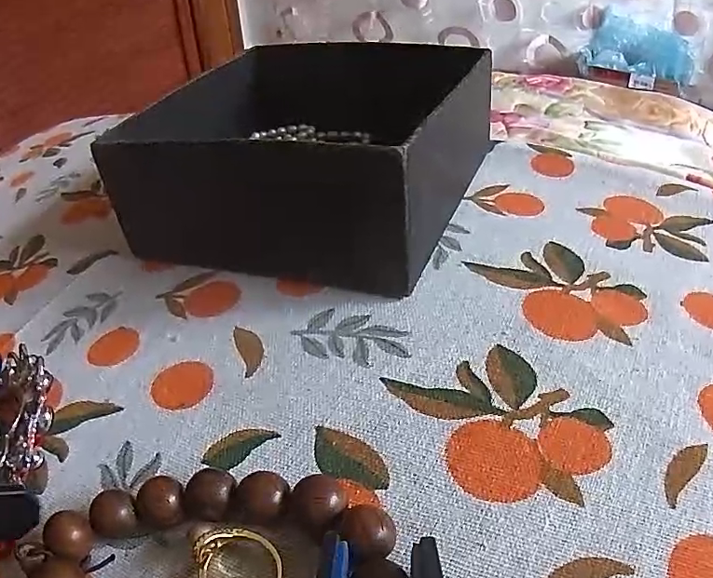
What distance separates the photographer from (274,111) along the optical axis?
30.6 centimetres

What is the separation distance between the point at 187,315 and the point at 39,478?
0.078 m

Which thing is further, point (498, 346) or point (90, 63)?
point (90, 63)

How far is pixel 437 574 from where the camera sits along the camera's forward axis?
94 millimetres

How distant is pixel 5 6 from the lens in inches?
31.36

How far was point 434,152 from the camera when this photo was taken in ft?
0.620

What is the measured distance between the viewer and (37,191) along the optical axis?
0.329m

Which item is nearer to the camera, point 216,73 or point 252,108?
point 216,73

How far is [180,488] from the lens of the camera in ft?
0.435

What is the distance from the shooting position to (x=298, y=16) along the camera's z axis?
2.112 meters

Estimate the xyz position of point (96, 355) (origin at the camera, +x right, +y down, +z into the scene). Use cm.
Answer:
(-9.3, 2.0, 19.1)

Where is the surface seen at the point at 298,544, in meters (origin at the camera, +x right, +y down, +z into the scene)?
(-0.014, 0.059, 0.124)

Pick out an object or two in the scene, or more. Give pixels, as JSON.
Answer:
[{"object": "wooden bracelet", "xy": [205, 496]}]

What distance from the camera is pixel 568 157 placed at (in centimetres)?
27.4

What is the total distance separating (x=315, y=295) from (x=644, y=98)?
4.040ft

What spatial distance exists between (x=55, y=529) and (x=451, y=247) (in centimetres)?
16.6

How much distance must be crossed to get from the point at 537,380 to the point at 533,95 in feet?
3.844

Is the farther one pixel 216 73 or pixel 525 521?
pixel 216 73
